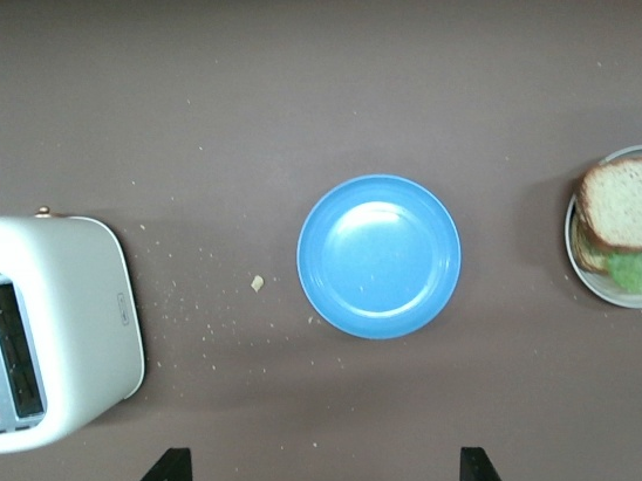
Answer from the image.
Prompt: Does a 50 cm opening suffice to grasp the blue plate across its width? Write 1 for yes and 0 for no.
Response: 1

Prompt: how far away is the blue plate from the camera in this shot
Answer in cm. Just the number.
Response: 56.6

